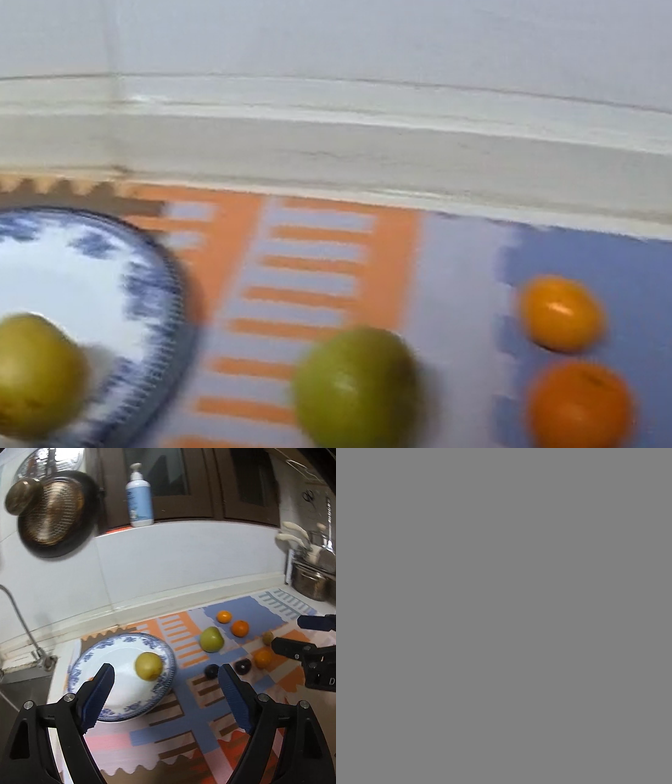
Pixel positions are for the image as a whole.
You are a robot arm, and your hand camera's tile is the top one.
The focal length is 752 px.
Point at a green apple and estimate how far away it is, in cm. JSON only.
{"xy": [354, 393], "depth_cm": 25.4}
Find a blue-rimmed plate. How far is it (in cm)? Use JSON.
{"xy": [141, 290], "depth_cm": 34.5}
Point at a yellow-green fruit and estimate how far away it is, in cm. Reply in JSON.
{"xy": [26, 375], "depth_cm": 26.0}
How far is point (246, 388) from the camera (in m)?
0.31
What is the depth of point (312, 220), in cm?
40.2
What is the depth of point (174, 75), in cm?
42.6
